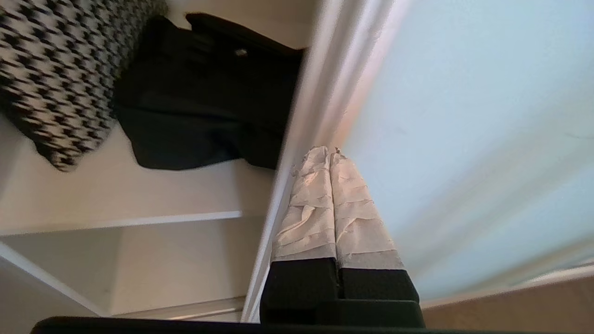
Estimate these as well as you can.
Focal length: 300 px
Q: Depth check: which is nearer the camera, the point at (286, 23) or the point at (102, 222)?
A: point at (102, 222)
Q: At what distance from the camera does the point at (147, 108) appear, in millimeters? No need to be exact. Digits only.
A: 331
Q: What's the distance to the point at (40, 90) from the camera position, in millimeters? No need to be exact. Digits only.
A: 284
Q: Q: distance between the point at (40, 90) and the point at (210, 266), in millimeters? No need to be exact. Digits only.
A: 604
Q: Estimate depth: the point at (210, 266). Report lengths in millimeters. No need to be exact. Digits only.
A: 789
